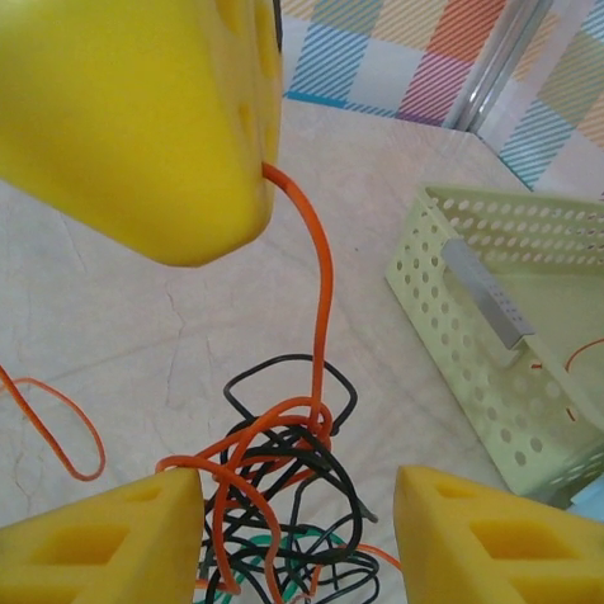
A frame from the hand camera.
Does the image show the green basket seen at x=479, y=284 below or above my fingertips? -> above
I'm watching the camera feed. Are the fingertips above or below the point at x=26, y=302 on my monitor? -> below
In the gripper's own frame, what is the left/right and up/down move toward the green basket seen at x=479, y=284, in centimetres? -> 10.5 cm to the right, then 4.3 cm down
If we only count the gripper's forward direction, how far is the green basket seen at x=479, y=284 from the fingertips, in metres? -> 0.195 m
